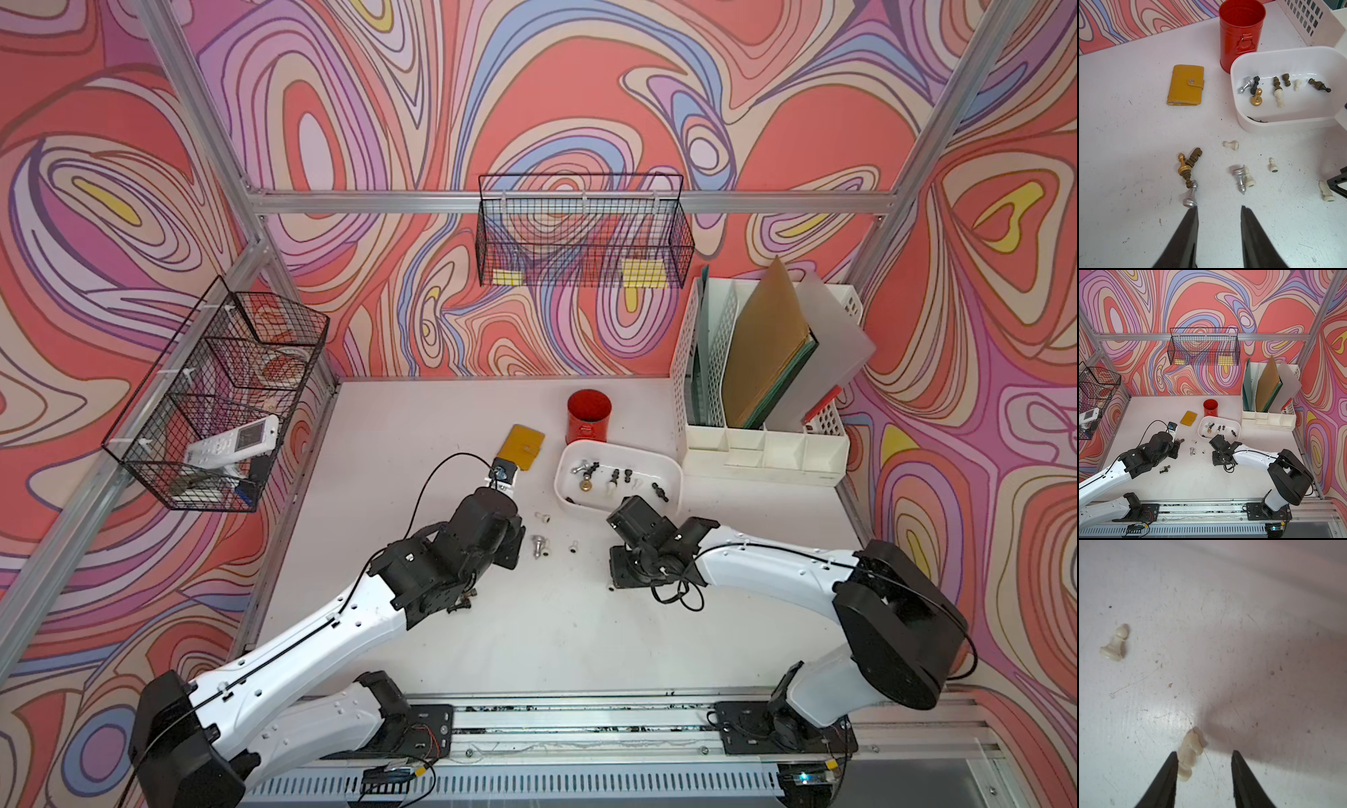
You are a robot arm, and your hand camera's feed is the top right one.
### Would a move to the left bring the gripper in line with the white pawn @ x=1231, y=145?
no

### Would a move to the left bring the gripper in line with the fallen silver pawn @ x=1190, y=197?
yes

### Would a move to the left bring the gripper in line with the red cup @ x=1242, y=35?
no

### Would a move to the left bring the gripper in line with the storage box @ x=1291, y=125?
no

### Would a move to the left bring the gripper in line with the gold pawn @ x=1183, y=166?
yes

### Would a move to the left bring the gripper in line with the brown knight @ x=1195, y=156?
yes

